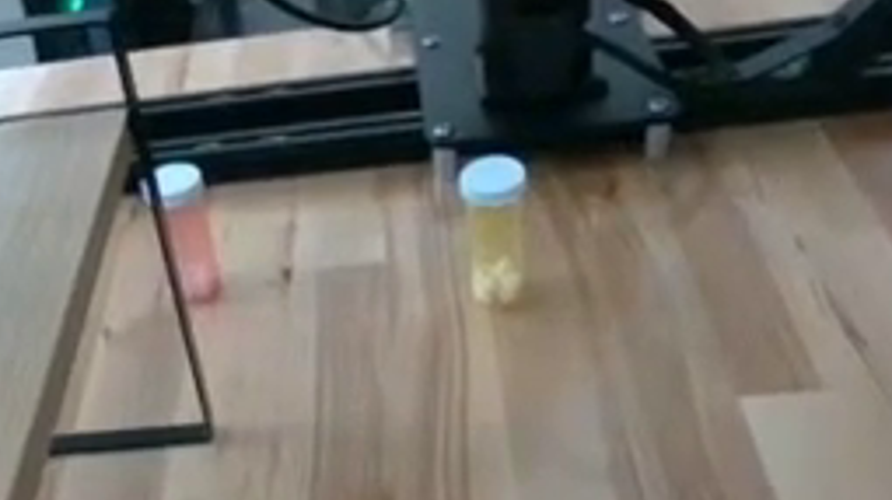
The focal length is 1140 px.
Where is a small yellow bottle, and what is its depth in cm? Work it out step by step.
Location: (494, 180)
Opposite edges: (493, 155), (493, 302)
Apparent span = 302 - 155 = 147 px
Physical span ≈ 6.4 cm
Distance from the camera = focal length · physical span / apparent span = 1140 · 6.4 / 147 = 49.6 cm
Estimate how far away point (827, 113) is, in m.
0.568
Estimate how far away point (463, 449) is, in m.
0.435
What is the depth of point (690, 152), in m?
0.565
